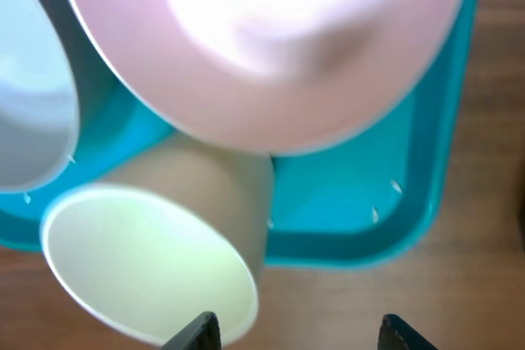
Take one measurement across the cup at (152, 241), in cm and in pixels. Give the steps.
True span: about 7.8 cm
Edges: (142, 340), (164, 142)
Span in pixels = sqrt((164 - 142)^2 + (340 - 142)^2) = 199 px
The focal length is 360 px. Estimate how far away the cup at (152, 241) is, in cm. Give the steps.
Depth = focal length * true span / span in pixels = 360 * 7.8 / 199 = 14.1 cm
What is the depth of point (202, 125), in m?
0.134
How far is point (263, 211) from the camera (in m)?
0.151
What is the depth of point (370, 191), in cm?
19.2
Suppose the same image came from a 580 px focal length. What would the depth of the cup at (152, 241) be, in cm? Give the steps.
Depth = focal length * true span / span in pixels = 580 * 7.8 / 199 = 22.7 cm
